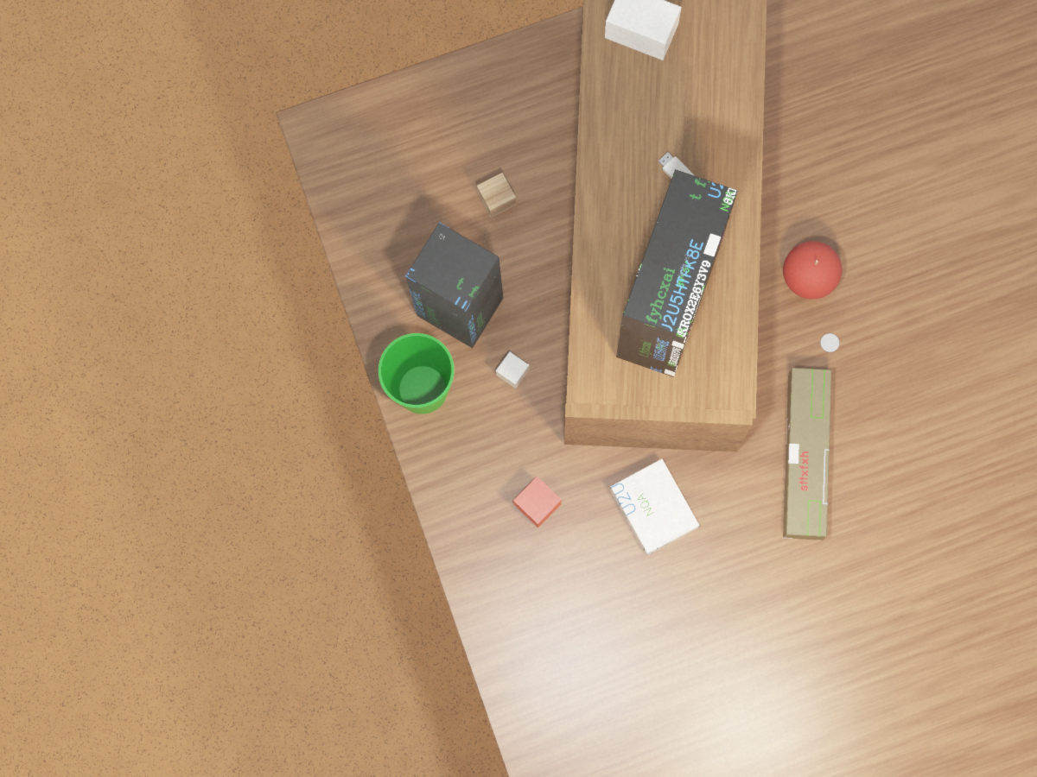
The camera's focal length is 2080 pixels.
1. In this photo, does the box at x=654, y=507 lie less than 100 cm from the point the shot was taken from? Answer yes or no.
No.
2. Looking at this photo, what's the depth of the block at x=512, y=369, in centimeters? No need to be exact.
235 cm.
3. The point at x=156, y=515 or the point at x=951, y=584: which one is farther away from the camera?
The point at x=156, y=515.
4. Is the point at x=295, y=402 more remote from the camera than the point at x=694, y=304? Answer yes or no.
Yes.
5. What depth would a depth sensor at the camera report for the point at x=794, y=417, in centimeters? No need to be exact.
233 cm.
6. Camera distance of the point at x=155, y=591, in centimeters? No need to be exact.
320 cm.
